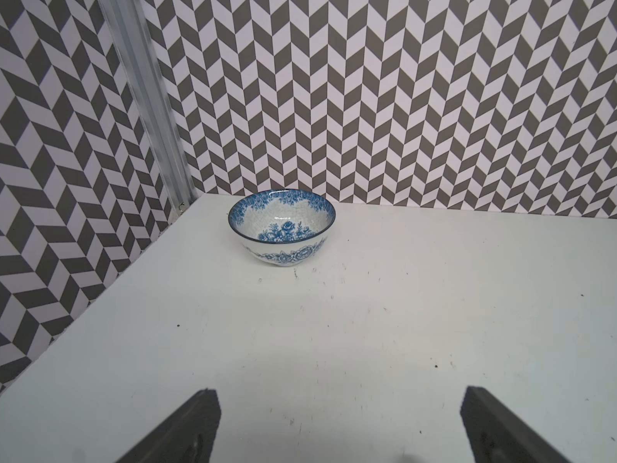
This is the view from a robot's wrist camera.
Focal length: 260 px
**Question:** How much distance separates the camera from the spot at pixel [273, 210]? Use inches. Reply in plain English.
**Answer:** The spot at pixel [273, 210] sits about 15.0 inches away.

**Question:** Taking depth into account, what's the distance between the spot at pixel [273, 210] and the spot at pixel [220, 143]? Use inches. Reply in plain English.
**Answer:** Roughly 6.3 inches in a straight line.

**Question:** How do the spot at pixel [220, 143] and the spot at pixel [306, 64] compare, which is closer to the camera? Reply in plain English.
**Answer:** Should be the spot at pixel [306, 64].

